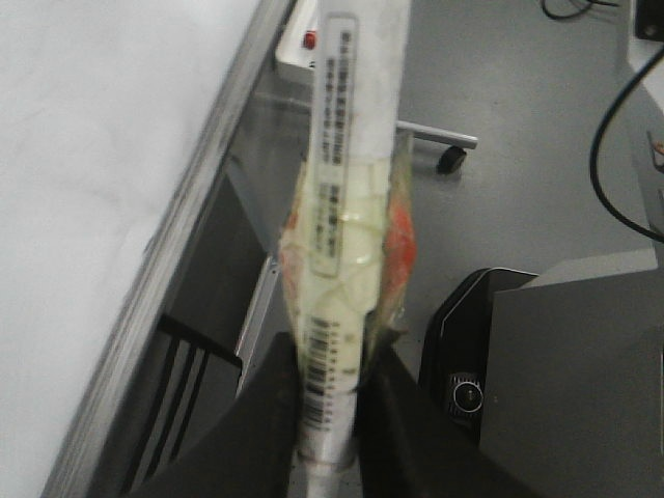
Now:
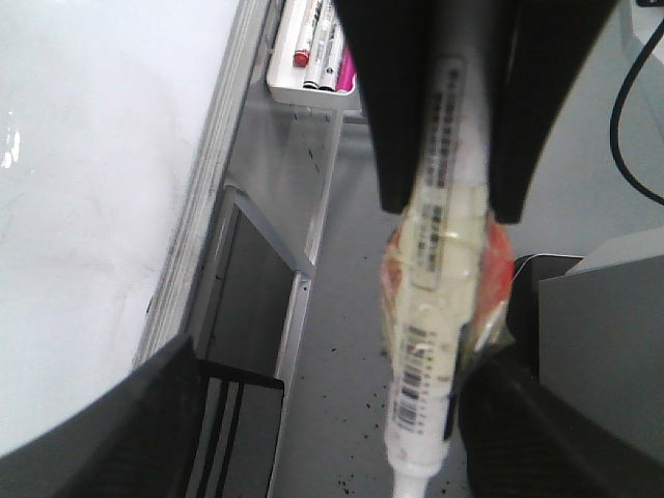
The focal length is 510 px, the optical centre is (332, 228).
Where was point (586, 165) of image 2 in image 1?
[550, 194]
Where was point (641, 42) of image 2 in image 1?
[633, 69]
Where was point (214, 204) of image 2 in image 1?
[222, 156]
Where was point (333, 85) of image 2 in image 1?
hidden
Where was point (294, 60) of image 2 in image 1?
[303, 40]
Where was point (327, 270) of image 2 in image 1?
hidden
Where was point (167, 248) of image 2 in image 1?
[172, 191]
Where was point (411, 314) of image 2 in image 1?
moved
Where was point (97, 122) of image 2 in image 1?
[121, 52]
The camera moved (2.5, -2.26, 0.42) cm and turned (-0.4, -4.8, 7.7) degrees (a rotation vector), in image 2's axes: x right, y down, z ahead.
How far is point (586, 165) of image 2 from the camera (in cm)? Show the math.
In image 1: (550, 194)
Lens distortion: small
Without the rotation = (550, 194) rotated by (0.4, 4.8, -7.7) degrees = (595, 156)
Disparity in x = 595 − 586 = 9 px, too small to triangulate
Depth ≈ 115.9 cm
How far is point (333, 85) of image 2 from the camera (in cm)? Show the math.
In image 1: hidden, so can't triangulate
Depth ≈ 47.5 cm
